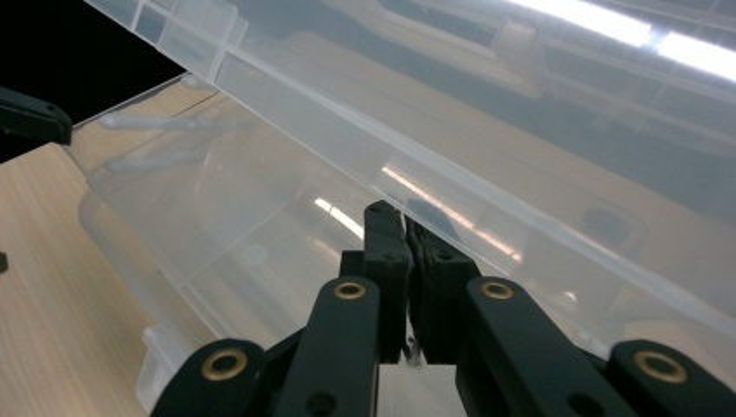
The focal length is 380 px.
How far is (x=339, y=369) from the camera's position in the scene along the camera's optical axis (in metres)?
0.055

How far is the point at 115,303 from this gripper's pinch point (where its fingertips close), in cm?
31.5

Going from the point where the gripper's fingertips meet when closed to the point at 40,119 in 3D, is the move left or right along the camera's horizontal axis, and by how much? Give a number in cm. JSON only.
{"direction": "left", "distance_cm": 18.1}

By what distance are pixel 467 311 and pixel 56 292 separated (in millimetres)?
392

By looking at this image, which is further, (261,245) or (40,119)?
(261,245)

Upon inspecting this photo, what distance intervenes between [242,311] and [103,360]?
0.352ft

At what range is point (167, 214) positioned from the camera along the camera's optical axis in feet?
1.255

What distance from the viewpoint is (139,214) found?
0.383m

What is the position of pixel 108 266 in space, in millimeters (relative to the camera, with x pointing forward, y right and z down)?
(344, -238, 54)

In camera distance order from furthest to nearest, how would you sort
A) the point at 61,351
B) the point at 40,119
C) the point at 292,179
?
the point at 292,179 > the point at 61,351 > the point at 40,119

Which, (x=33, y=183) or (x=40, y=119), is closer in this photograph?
(x=40, y=119)

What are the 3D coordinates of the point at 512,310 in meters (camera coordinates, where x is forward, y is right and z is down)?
(0.069, 0.027, 0.019)

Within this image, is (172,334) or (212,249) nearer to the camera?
(172,334)

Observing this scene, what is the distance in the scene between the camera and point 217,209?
386mm

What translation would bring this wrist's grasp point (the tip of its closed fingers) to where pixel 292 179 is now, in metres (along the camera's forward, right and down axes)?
(0.297, -0.090, -0.037)

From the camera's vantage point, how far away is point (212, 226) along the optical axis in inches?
14.63

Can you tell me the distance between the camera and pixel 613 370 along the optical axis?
6.0cm

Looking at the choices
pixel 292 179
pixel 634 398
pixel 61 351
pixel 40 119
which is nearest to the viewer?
pixel 634 398

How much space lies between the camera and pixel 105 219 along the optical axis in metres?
0.379

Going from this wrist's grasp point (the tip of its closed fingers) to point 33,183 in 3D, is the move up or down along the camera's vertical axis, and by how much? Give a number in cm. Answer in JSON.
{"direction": "up", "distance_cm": 3.4}

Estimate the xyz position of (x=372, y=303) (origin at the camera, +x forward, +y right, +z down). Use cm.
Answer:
(7.1, 0.1, 1.8)

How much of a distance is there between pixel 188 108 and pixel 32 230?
0.222 m

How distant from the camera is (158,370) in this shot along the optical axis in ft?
0.712

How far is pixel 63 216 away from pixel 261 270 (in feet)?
0.741

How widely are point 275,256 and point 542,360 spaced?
31.5 centimetres

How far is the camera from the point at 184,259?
348 mm

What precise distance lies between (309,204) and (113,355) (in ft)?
0.676
